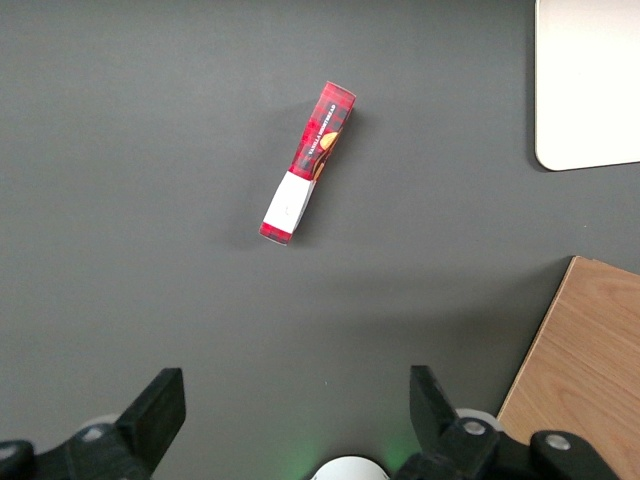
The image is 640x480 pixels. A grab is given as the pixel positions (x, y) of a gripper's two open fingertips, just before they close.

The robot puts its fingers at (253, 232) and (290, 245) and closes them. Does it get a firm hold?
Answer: No

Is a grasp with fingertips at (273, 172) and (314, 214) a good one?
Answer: Yes

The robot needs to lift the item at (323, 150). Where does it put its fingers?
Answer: [[286, 157], [323, 175]]

